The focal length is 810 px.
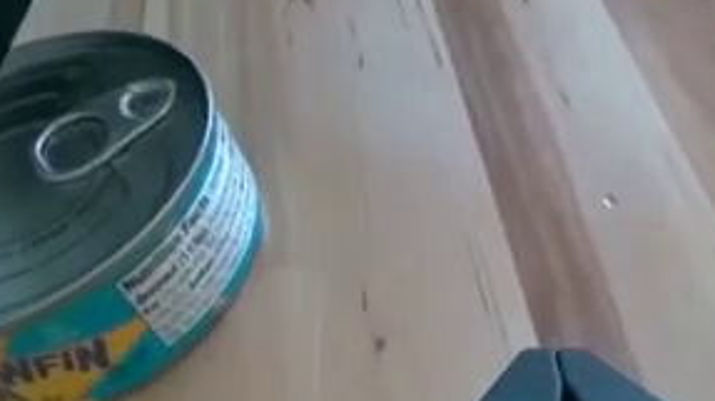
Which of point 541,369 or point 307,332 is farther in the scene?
point 307,332

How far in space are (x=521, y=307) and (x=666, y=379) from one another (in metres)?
0.03

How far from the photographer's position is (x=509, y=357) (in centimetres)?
15.2

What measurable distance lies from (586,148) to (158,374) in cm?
10.5

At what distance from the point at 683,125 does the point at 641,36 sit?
0.115 ft

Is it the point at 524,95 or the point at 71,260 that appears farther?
the point at 524,95

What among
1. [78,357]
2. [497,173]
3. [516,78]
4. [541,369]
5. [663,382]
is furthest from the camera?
[516,78]

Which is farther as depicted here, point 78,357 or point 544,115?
point 544,115

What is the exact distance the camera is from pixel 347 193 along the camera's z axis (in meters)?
0.19

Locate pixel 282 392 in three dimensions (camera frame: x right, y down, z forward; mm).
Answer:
(-14, 38, 162)

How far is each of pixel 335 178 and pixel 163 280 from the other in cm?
5.1

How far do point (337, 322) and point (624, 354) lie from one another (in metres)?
0.06

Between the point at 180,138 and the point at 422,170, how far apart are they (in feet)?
0.18

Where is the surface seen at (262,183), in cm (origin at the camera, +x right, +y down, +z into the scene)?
(-2.2, -0.4, 20.3)

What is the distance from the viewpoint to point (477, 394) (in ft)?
0.49

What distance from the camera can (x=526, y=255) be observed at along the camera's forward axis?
16.7 cm

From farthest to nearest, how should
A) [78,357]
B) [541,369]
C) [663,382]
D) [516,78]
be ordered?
1. [516,78]
2. [78,357]
3. [663,382]
4. [541,369]

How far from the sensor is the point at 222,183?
0.584 ft

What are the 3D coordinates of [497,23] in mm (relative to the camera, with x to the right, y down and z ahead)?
(39, -49, 223)

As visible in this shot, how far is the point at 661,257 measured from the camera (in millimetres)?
158

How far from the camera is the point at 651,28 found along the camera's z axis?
205 mm

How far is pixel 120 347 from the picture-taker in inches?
6.42

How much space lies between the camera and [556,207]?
0.570 feet
